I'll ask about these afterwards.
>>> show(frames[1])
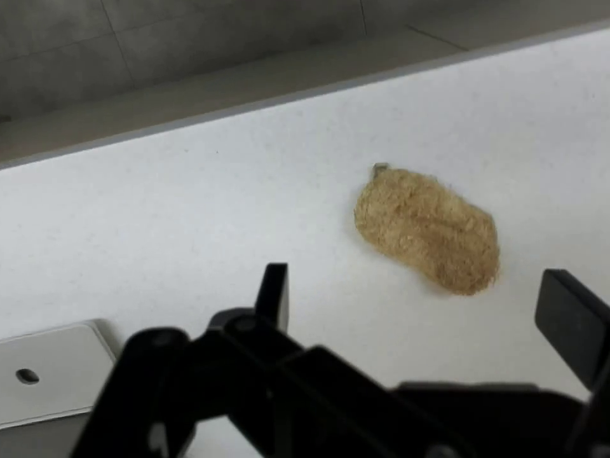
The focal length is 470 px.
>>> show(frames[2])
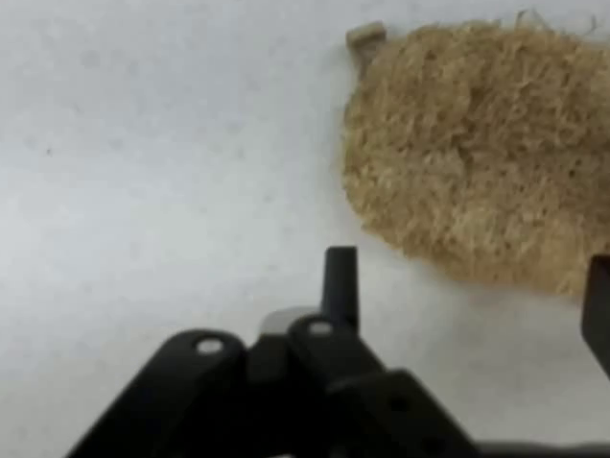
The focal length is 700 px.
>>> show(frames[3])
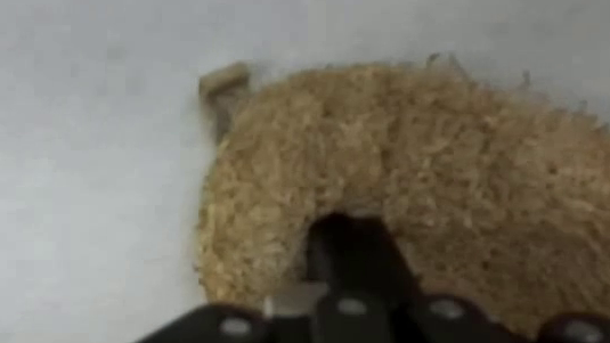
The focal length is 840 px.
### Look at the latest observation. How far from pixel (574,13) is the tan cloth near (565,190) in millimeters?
35 mm

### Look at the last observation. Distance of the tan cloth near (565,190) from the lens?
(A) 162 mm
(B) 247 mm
A

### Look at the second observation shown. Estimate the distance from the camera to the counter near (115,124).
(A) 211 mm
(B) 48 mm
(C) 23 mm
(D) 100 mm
A

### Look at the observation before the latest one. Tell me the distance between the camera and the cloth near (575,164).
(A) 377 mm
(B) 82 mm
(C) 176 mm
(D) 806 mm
C

